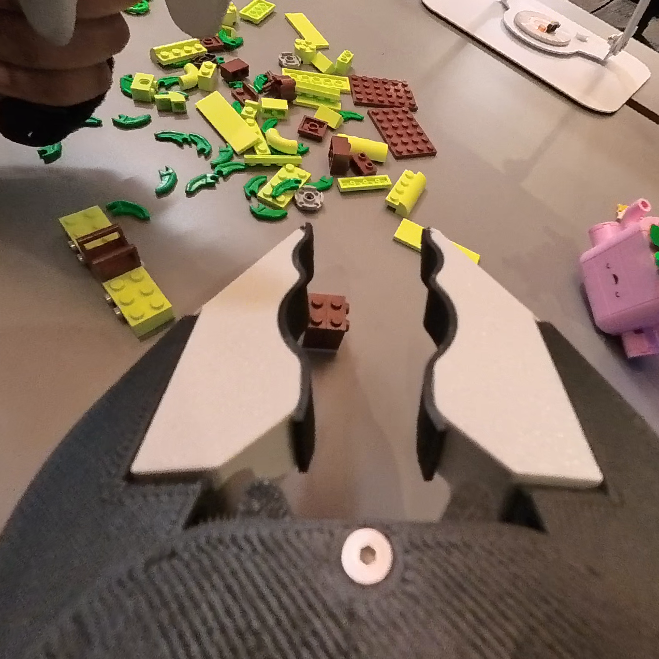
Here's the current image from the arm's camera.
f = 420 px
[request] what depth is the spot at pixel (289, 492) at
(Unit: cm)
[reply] 16 centimetres
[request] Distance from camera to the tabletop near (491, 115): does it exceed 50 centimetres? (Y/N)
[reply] N
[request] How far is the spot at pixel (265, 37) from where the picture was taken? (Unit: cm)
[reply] 29 centimetres
